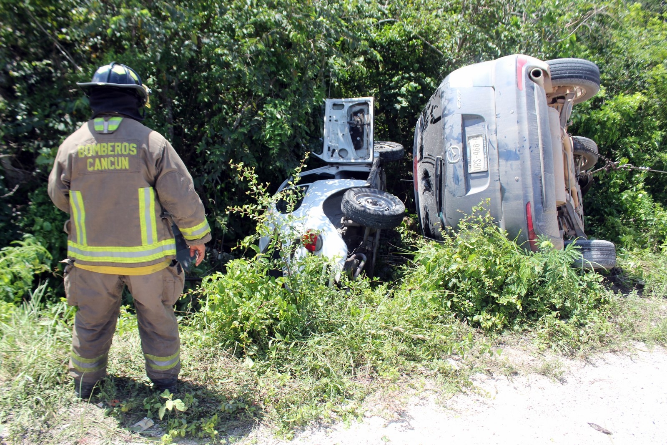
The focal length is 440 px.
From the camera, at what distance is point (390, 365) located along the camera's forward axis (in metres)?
3.16

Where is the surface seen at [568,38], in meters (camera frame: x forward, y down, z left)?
(6.39, -2.67, -3.41)

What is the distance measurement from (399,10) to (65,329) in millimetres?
6176

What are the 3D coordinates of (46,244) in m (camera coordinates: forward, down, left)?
(4.09, 0.20, 2.67)

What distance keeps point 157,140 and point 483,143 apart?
2.96 m

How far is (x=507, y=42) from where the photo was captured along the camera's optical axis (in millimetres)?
6387

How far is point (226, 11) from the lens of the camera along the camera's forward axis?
477 centimetres

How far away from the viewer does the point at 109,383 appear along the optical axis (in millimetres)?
2814

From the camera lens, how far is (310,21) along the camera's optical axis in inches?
199

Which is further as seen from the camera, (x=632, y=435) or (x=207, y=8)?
(x=207, y=8)

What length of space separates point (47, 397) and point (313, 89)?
4.16 metres

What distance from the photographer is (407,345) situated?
3.38 meters

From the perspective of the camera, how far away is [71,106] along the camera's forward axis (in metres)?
4.31

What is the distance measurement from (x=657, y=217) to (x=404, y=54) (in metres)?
4.16

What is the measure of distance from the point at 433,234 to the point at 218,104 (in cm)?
288

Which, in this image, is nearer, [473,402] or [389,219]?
[473,402]

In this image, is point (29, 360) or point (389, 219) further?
point (389, 219)

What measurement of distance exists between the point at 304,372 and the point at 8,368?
1884mm

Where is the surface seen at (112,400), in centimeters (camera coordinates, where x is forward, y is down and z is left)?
(273, 110, 137)

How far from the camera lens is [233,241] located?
5641mm

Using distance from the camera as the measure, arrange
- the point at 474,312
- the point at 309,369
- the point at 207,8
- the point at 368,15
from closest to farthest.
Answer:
the point at 309,369 → the point at 474,312 → the point at 207,8 → the point at 368,15

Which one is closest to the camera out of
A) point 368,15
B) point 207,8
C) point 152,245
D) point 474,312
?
point 152,245

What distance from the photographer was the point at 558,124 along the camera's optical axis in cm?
448
